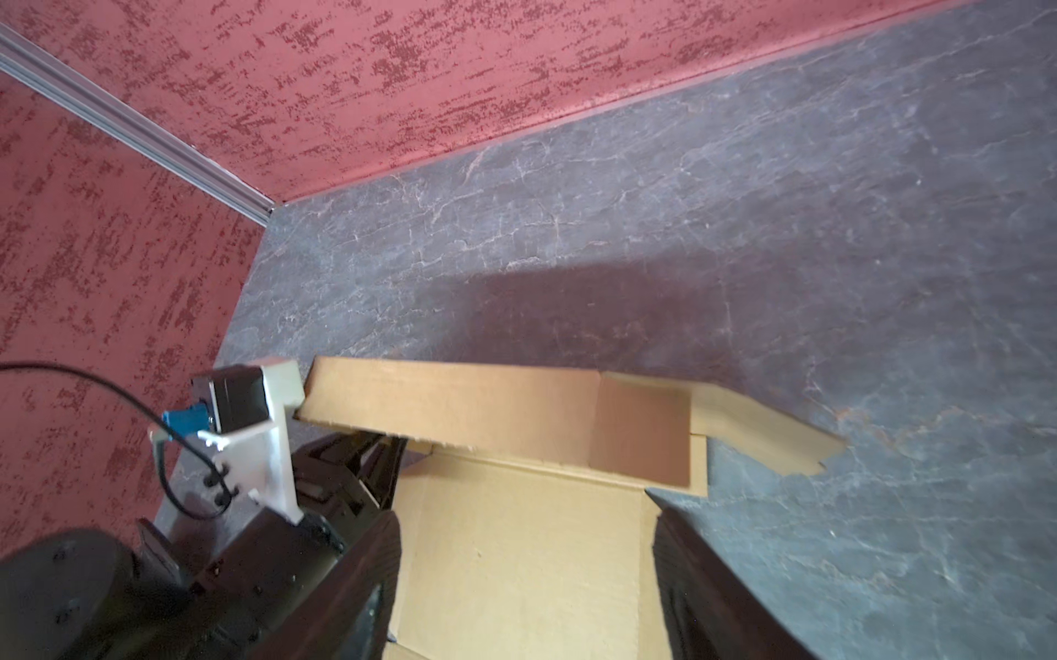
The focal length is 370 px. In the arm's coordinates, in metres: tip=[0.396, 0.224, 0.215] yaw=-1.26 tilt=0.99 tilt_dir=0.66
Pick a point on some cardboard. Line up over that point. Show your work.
Cardboard: at (526, 562)
Where the gripper would land: (651, 513)
Error right in the picture ~ -0.094 m
Error up in the picture ~ -0.031 m
Picture right, in the arm's axes = (cos(yaw), sin(yaw)) = (cos(-1.26), sin(-1.26)) = (0.306, -0.952)
Picture up, in the arm's axes = (-sin(yaw), cos(yaw)) = (0.952, 0.306)
Move = error right * picture right + error up * picture up = -0.094 * (0.306, -0.952) + (-0.031) * (0.952, 0.306) = (-0.058, 0.080) m
Goal = tip + move = (0.396, 0.224) + (-0.058, 0.080) = (0.338, 0.304) m
Distance to move = sqrt((-0.058)**2 + 0.080**2) = 0.099 m
Lined up before moving (within 0.02 m)? 0.099 >= 0.02, so no
